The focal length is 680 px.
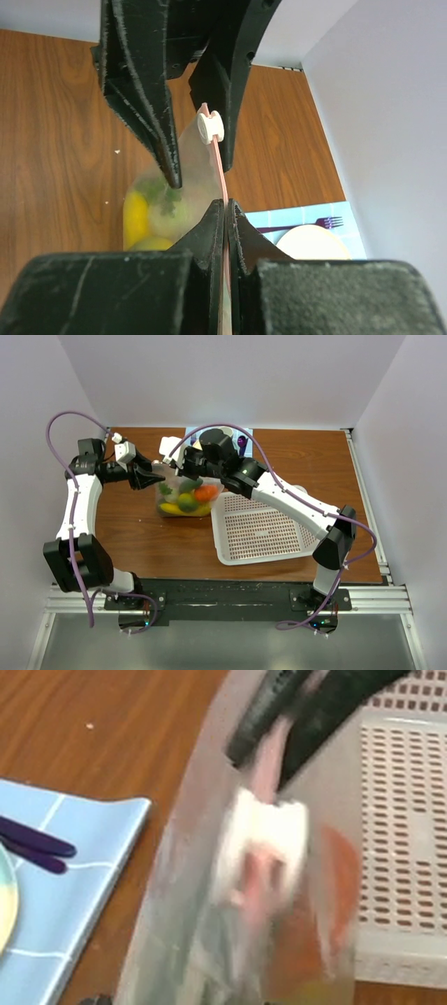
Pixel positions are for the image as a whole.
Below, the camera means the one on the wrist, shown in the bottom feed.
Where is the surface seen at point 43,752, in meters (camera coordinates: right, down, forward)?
(-0.160, -0.075, 0.610)

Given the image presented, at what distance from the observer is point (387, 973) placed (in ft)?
1.38

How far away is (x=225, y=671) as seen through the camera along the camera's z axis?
2.262 ft

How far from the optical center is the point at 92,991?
448 mm

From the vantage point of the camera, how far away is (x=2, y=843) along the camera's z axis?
1.745ft

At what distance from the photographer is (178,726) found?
632 mm

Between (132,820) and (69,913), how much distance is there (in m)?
0.10

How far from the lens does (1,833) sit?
537mm

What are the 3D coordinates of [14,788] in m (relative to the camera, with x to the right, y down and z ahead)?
(-0.177, -0.041, 0.576)

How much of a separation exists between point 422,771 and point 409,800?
0.04 metres

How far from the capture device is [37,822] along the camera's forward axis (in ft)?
1.80

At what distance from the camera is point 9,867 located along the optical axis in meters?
0.50
